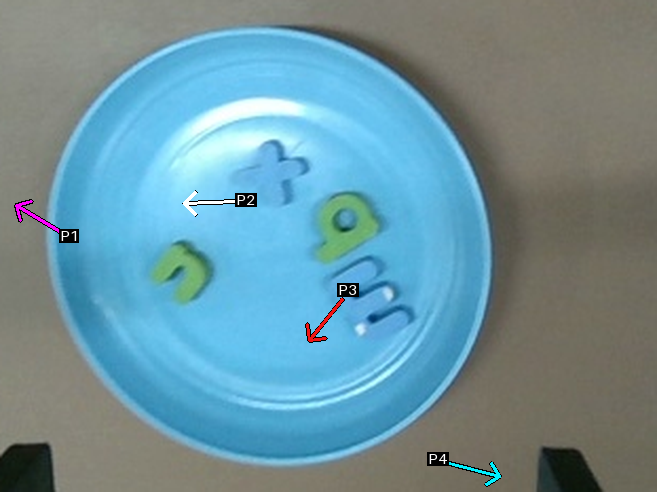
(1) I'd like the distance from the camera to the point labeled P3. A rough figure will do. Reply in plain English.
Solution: Looking through the camera, the point labeled P3 is about 392 millimeters away.
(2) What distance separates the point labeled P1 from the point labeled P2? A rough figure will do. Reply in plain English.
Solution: The real-world distance between the point labeled P1 and the point labeled P2 is approximately 89 millimeters.
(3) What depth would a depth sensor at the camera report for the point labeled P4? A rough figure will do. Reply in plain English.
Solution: The point labeled P4 is at a depth of 401 millimeters.
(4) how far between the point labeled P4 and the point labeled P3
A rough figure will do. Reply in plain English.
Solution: A straight line from the point labeled P4 to the point labeled P3 would be 113 millimeters long.
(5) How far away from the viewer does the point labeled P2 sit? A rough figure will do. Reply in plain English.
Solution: Relative to the camera, the point labeled P2 sits at a depth of 385 millimeters.
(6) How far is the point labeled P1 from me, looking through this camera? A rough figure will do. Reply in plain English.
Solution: Along the camera's viewing axis, the point labeled P1 is 404 millimeters out.
